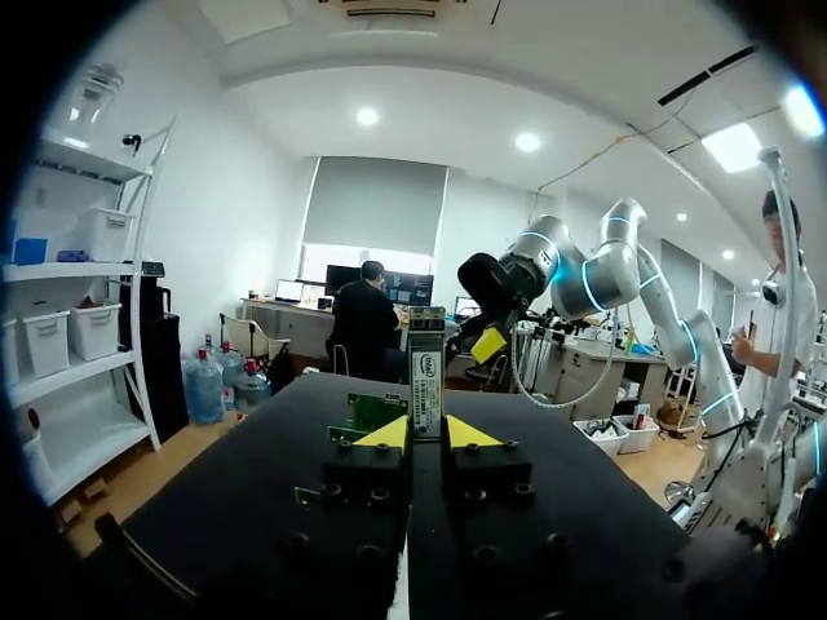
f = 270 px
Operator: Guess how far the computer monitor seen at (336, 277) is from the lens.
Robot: 2776 mm
